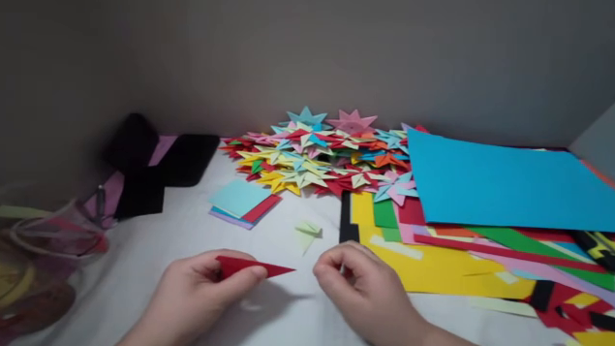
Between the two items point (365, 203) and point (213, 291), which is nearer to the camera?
point (213, 291)

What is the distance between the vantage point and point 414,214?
1.365ft

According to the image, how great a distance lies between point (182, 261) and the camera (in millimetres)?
263

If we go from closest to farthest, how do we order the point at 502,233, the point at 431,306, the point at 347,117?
the point at 431,306, the point at 502,233, the point at 347,117

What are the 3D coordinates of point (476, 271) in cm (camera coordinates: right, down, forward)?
(19.2, 14.9, 35.5)

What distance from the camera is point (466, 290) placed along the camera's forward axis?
1.099 feet

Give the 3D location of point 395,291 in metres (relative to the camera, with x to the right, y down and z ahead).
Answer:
(0.073, 0.131, 0.256)

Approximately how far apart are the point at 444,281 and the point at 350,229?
127 millimetres

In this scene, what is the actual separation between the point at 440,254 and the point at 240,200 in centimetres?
27.3

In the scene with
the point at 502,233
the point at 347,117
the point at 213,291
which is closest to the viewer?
the point at 213,291

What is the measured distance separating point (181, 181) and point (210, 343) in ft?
0.979

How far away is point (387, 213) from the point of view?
422mm

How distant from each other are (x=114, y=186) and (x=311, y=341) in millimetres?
394

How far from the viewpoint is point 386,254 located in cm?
37.1

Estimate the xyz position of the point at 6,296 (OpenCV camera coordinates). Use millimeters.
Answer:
(-245, 134, 233)

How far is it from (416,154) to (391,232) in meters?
0.172

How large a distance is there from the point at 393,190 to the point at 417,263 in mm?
139

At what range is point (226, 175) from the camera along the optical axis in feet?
1.609

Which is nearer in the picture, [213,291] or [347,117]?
[213,291]

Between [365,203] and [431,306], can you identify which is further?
[365,203]

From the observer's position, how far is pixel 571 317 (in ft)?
1.055

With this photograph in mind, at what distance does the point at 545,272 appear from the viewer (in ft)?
1.180

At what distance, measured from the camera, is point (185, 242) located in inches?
14.75
